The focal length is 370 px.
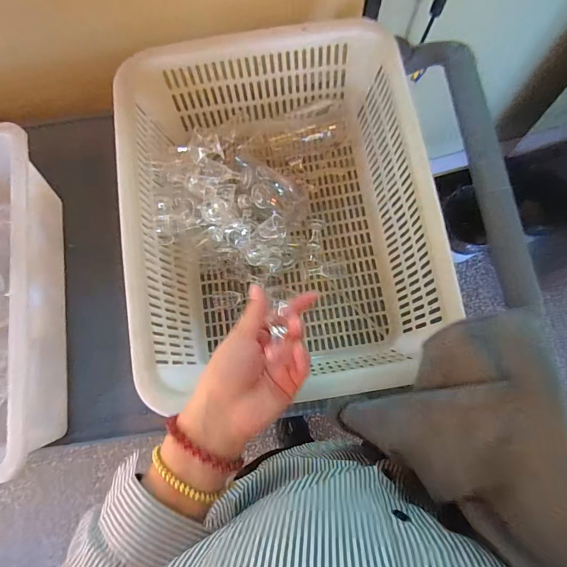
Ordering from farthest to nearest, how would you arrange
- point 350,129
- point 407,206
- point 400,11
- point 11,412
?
point 400,11
point 350,129
point 407,206
point 11,412

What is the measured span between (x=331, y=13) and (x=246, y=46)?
221 mm

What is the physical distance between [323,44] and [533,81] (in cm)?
83.1

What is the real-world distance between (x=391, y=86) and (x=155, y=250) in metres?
0.350

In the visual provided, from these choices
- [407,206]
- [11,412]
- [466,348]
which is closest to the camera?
[466,348]

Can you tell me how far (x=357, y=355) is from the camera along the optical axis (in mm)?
468

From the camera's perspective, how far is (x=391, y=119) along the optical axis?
48.6 centimetres

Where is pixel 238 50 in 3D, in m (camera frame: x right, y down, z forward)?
(-0.056, -0.295, 0.506)

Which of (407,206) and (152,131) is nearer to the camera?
(407,206)

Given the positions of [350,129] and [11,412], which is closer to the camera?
[11,412]

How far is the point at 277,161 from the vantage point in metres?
0.580

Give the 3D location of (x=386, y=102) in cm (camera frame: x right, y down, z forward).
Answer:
(13.3, -22.9, 49.4)

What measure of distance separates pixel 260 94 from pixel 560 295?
1243mm

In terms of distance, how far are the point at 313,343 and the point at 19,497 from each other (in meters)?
1.373

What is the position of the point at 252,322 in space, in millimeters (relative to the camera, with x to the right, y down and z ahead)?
(-24, 32, 303)

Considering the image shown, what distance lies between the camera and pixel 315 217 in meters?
0.552

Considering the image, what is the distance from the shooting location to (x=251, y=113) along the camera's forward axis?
1.892 feet

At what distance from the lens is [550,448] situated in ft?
0.619

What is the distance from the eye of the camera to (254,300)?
31.2 cm

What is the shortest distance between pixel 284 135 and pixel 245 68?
104 millimetres

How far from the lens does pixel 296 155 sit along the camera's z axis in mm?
581

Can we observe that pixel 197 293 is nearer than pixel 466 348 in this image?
No

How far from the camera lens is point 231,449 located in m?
0.265
